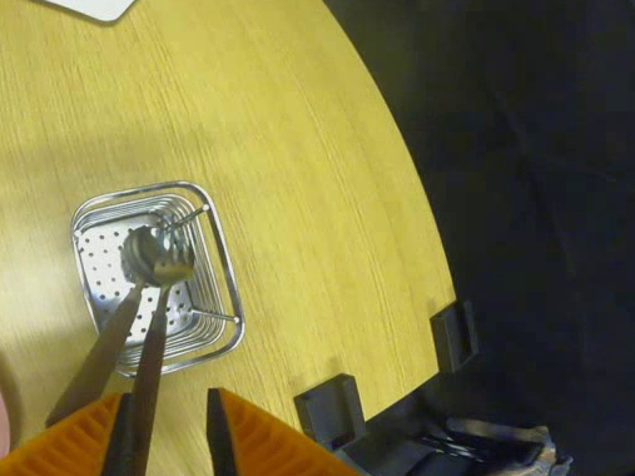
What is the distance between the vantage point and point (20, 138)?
23.9 centimetres

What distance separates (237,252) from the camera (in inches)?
12.54

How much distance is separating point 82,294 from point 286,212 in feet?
0.60

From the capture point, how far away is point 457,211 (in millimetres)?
758

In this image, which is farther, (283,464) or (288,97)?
(288,97)

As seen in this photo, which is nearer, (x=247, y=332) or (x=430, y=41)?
(x=247, y=332)

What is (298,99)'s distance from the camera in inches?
15.25

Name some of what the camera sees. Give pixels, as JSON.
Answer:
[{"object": "wire holder", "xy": [216, 322]}]

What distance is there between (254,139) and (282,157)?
0.03 meters

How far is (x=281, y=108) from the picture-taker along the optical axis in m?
0.37

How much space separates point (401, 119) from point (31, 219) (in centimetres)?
69.7

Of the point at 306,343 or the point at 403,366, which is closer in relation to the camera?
the point at 306,343

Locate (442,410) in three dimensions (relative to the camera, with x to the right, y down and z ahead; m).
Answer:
(0.414, 0.560, 1.090)

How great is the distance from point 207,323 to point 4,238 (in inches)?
6.43

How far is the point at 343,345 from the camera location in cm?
36.0

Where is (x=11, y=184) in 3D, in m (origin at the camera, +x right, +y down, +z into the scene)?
(-0.214, -0.046, 0.231)

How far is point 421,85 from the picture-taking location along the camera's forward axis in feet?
2.31

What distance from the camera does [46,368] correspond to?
0.22 m
